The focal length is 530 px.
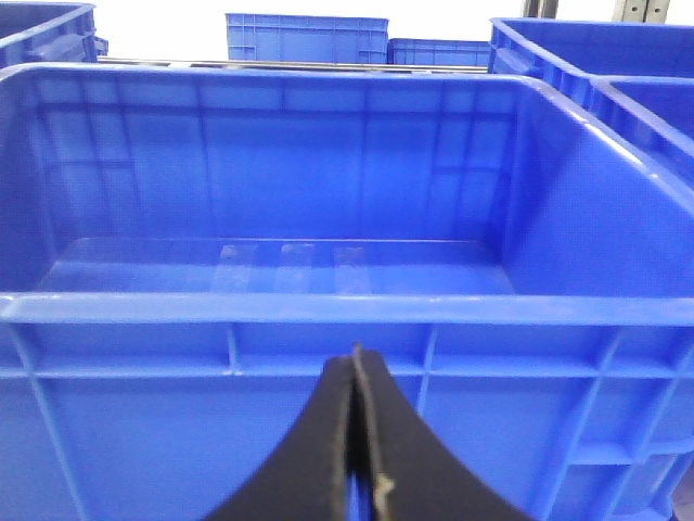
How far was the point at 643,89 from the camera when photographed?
45.5 cm

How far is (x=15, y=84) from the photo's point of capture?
16.05 inches

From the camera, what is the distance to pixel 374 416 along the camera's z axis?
3.39 inches

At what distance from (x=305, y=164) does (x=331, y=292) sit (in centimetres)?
11.6

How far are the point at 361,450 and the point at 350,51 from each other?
1.414m

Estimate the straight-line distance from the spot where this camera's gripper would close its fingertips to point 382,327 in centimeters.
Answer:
6.6

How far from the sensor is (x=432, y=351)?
186 millimetres

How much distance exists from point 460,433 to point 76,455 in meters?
0.151

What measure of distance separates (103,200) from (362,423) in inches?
18.02

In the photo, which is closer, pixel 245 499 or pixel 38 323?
pixel 245 499

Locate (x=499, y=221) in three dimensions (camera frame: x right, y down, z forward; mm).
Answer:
(144, -24, 495)

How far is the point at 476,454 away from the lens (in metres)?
0.221

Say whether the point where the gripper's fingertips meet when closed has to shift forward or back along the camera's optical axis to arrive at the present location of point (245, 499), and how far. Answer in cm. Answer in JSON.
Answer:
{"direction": "back", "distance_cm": 5.1}

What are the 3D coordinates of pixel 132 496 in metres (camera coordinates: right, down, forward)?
(-0.089, 0.105, 0.227)

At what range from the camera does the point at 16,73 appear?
0.409 m

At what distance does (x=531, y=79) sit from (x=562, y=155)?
10.2 cm

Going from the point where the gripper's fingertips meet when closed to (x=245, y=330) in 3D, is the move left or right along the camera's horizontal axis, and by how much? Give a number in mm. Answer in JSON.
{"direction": "left", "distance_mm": 36}

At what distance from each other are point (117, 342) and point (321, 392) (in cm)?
11.3

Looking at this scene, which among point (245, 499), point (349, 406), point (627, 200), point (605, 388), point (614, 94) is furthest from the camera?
point (614, 94)

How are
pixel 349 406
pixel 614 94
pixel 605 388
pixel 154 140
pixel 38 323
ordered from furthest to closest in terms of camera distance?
pixel 154 140, pixel 614 94, pixel 605 388, pixel 38 323, pixel 349 406

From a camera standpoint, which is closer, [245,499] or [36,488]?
[245,499]

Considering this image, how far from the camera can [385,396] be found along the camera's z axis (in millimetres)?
92

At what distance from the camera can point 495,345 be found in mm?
189

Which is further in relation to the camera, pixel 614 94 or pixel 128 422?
pixel 614 94

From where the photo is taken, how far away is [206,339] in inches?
7.15

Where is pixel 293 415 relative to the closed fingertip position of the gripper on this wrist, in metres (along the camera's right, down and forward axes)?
(-0.022, 0.032, 0.088)

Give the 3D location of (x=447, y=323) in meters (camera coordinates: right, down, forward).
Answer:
(0.035, 0.026, 0.180)
